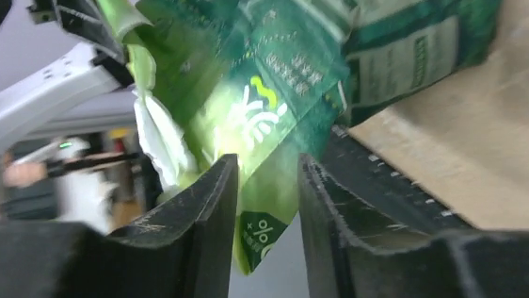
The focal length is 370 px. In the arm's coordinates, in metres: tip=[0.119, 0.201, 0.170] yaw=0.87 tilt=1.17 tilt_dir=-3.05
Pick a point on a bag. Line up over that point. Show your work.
Bag: at (320, 16)
Going straight down, the gripper lands at: (488, 123)
Offset right in the image ≈ -0.021 m
Offset up in the image ≈ 0.061 m
Image right, in the arm's axes = (cos(yaw), sin(yaw)) = (cos(0.87), sin(0.87)) = (0.645, 0.764)
Image up, in the arm's axes = (-sin(yaw), cos(yaw)) = (-0.764, 0.645)
Move = offset right * image right + offset up * image up = -0.021 * (0.645, 0.764) + 0.061 * (-0.764, 0.645) = (-0.060, 0.023) m
Goal = tip + move = (0.119, 0.201) + (-0.060, 0.023) = (0.059, 0.224) m
Distance to move = sqrt((-0.060)^2 + 0.023^2) = 0.064 m
Lined up to begin with (within 0.02 m)? 0.064 >= 0.02, so no
